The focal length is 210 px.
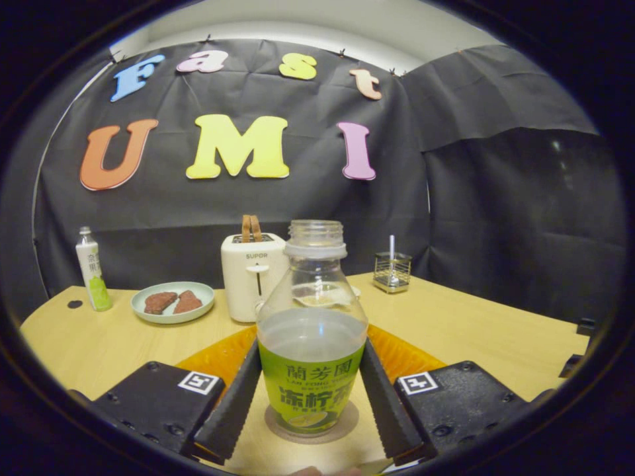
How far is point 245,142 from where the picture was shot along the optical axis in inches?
23.12

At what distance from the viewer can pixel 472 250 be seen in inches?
29.70

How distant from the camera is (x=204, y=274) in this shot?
543 millimetres

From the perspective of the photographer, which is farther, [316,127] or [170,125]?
[316,127]

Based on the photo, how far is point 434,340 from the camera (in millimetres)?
252

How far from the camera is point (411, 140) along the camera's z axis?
35.18 inches

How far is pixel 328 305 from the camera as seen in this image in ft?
0.335

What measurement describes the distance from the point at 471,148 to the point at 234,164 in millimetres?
959

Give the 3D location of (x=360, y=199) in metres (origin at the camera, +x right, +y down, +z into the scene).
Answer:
(0.160, -0.162, 0.768)

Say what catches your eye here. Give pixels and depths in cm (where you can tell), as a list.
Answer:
- wooden table (480, 330): 24.9 cm
- orange round mat (215, 357): 8.8 cm
- wire holder (393, 271)
- round brownish coaster (352, 421)
- light green plate (201, 293): 41.5 cm
- small white-and-green bottle (93, 271)

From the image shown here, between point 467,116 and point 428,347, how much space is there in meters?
1.062

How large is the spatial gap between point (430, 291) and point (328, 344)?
1.588ft

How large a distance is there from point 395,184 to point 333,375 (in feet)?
2.927

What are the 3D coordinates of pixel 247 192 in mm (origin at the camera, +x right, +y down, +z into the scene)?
(-208, -157, 596)

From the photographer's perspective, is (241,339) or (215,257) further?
(215,257)

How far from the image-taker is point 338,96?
2.376ft

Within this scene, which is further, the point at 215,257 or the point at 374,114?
the point at 374,114

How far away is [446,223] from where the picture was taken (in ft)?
2.848
